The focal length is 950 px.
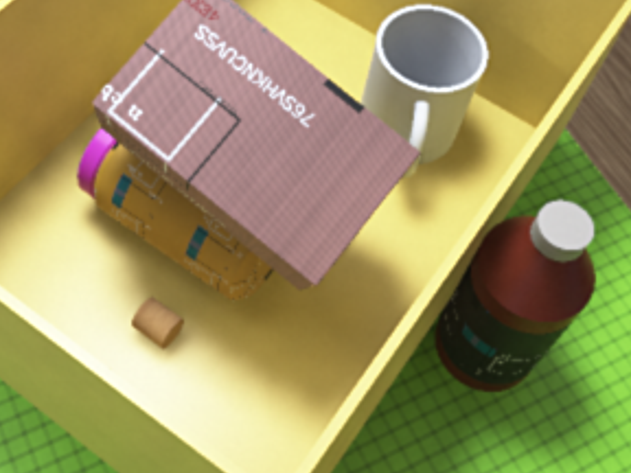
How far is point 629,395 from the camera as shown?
2.150 feet

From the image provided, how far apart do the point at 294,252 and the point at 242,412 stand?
0.453ft

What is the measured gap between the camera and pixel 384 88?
663mm

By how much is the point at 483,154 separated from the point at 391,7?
135mm

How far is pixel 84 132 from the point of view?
70.1 centimetres

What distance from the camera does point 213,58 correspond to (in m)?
0.532

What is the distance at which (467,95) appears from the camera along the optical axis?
2.172 feet

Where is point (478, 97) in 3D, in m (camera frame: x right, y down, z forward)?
(0.129, -0.111, 0.759)

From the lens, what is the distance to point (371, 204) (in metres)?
0.538

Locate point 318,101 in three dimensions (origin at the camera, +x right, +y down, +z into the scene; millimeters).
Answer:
(2, -77, 539)

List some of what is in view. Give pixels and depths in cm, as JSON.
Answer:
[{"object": "cylinder", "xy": [156, 322], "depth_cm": 61.2}, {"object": "bottle", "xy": [518, 296], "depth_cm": 54.0}, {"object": "box", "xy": [253, 134], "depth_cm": 53.1}, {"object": "mug", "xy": [430, 62], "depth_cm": 72.6}]

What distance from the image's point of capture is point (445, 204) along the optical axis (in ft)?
2.319

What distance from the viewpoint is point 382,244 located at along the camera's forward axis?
68.5 cm
